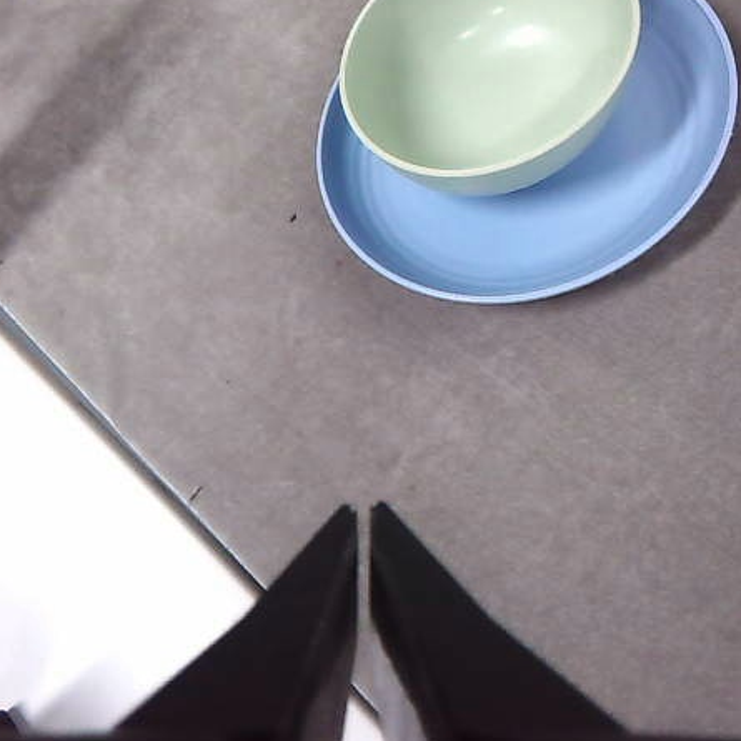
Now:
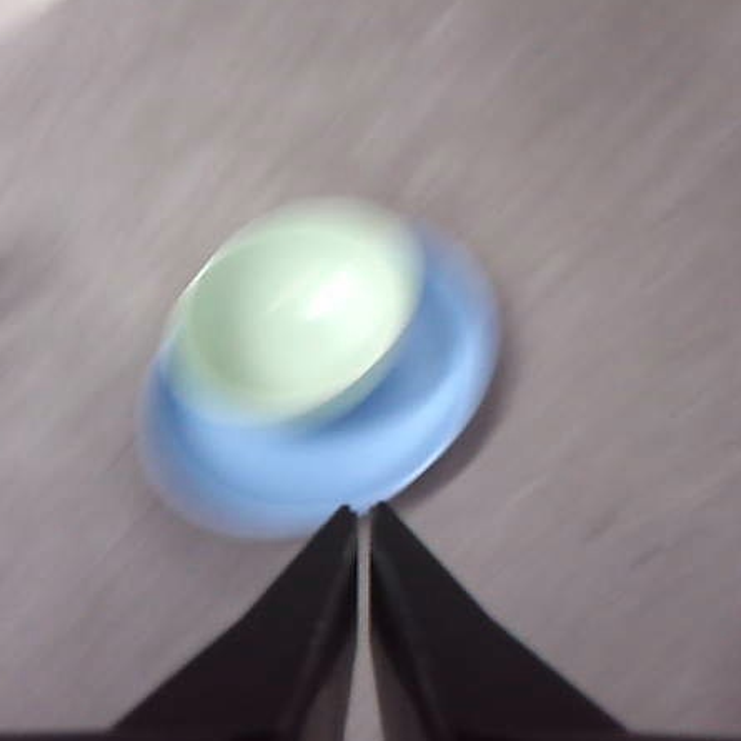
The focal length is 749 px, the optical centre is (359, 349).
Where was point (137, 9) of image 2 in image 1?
out of view
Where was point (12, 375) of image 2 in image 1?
[175, 129]
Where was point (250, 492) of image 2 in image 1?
[439, 262]
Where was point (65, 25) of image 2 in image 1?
out of view
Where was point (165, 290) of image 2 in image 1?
[332, 24]
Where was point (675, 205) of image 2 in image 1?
out of view
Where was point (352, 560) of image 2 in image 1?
on the gripper
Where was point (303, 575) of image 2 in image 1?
on the gripper
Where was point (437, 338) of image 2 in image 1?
[673, 75]
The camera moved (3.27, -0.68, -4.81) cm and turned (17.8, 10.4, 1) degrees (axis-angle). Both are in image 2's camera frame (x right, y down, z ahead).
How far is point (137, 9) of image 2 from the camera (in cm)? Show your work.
In image 1: out of view, so can't triangulate
Estimated depth ≈ 76.5 cm
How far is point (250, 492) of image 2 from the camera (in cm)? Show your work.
In image 1: (439, 262)
Lens distortion: small
Without the rotation = (439, 262) rotated by (-17.8, -10.4, -1) degrees = (302, 497)
Disparity in x = 302 − 250 = 52 px
Pixels from centre = 302 − 359 = -57 px
Depth = (focal length × move right − pixels from centre × move ahead) / disparity = (749 × 3.27 − (-57) × (-4.81)) / 52 = (2449.23 − 274.17) / 52 = 2175.06 / 52 = 41.8 cm
